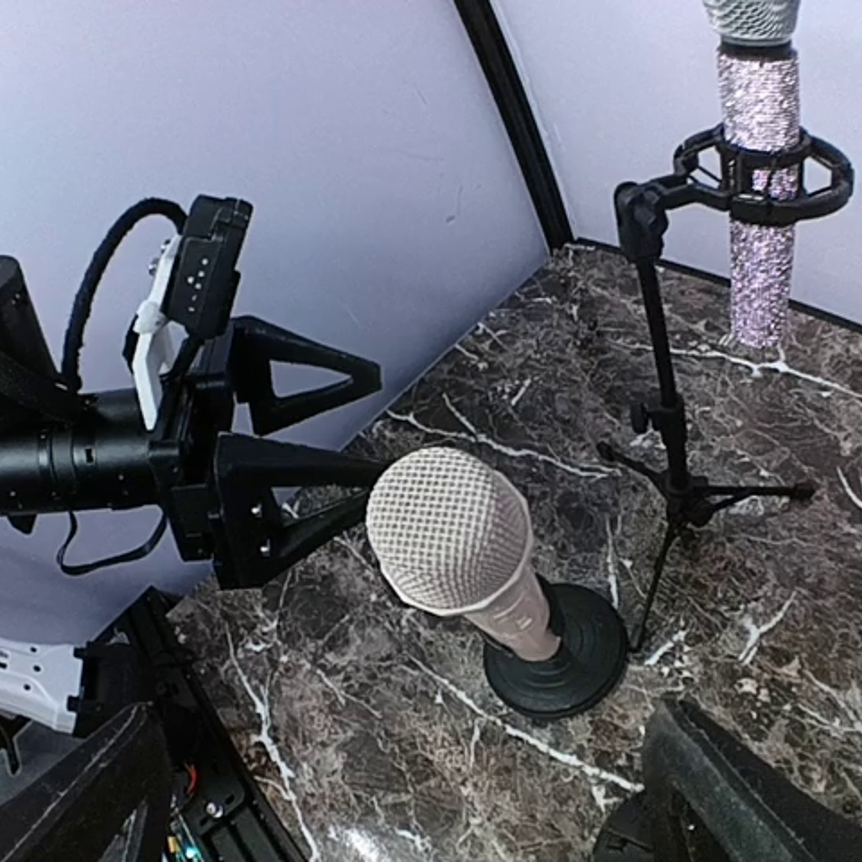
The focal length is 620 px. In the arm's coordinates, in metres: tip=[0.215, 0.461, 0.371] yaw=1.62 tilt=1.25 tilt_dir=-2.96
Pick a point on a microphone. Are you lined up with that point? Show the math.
Microphone: at (448, 519)
Spot straight below the gripper: (607, 857)
Offset right in the image ~ -0.003 m
Offset up in the image ~ 0.071 m
Image right, in the arm's axes = (cos(yaw), sin(yaw)) = (cos(1.62), sin(1.62)) = (-0.049, 0.999)
Image up, in the arm's axes = (-sin(yaw), cos(yaw)) = (-0.999, -0.049)
Move = offset right * image right + offset up * image up = -0.003 * (-0.049, 0.999) + 0.071 * (-0.999, -0.049) = (-0.071, -0.006) m
New position = tip + move = (0.215, 0.461) + (-0.071, -0.006) = (0.144, 0.455) m
Length of the move = sqrt((-0.071)**2 + (-0.006)**2) = 0.071 m
Lined up (within 0.02 m)? 0.071 >= 0.02, so no
